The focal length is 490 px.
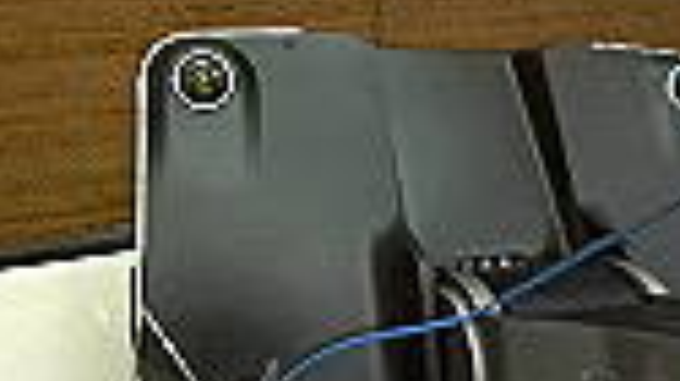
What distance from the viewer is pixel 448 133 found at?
53.1 cm

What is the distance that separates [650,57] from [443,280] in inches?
16.40

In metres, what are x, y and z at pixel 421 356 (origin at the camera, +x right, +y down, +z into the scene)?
(0.067, 0.137, 0.412)

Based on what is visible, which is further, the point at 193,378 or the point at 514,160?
the point at 514,160

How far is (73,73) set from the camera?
0.679 m

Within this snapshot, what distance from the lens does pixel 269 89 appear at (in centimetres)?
46.2

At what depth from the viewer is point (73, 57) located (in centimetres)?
68.2

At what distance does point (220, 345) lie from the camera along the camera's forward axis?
40.4 centimetres

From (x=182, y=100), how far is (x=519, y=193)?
0.357 m

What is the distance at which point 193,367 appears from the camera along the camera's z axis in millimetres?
397

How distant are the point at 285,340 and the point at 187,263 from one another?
4.07 inches

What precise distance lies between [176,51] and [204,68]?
30mm

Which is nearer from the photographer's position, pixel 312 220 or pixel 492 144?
pixel 312 220

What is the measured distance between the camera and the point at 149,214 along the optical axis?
16.34 inches

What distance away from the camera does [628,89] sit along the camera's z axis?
567 mm

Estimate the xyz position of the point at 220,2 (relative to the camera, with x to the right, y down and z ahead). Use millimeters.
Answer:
(-183, -288, 746)

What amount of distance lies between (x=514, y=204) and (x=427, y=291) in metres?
0.188

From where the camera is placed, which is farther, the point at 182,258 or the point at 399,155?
the point at 399,155

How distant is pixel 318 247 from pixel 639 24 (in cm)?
81.2

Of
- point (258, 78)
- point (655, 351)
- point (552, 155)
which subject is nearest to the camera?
point (655, 351)

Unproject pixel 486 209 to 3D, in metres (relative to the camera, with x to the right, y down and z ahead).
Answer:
(0.153, 0.020, 0.515)

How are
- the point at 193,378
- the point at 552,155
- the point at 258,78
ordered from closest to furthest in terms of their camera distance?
the point at 193,378, the point at 258,78, the point at 552,155

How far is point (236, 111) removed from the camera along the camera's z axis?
44.9cm
